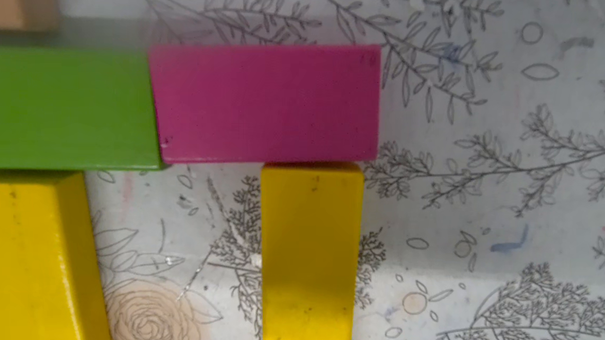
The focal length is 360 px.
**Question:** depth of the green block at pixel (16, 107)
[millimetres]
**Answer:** 93 millimetres

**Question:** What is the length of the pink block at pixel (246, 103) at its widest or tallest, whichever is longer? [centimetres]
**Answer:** 5.9 centimetres

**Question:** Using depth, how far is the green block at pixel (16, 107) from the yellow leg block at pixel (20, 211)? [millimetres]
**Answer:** 28 millimetres

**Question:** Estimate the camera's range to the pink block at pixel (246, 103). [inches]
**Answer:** 3.8 inches

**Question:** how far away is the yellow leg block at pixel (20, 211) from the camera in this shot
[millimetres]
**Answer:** 103 millimetres

